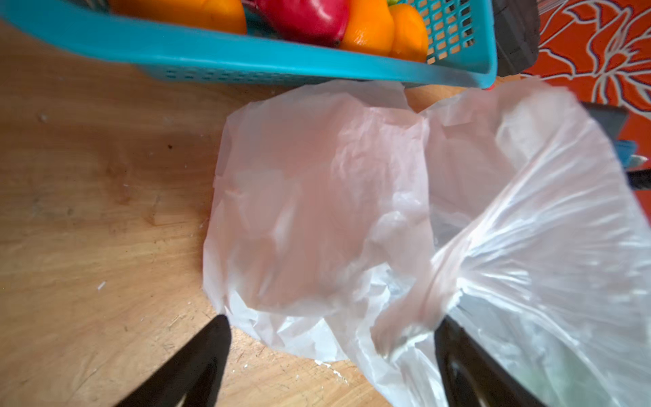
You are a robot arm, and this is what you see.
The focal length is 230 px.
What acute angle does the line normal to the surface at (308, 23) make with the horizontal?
27°

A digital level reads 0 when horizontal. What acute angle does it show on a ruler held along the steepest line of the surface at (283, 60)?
3°

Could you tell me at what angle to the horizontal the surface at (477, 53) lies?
78°

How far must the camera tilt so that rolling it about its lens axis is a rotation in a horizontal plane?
33°

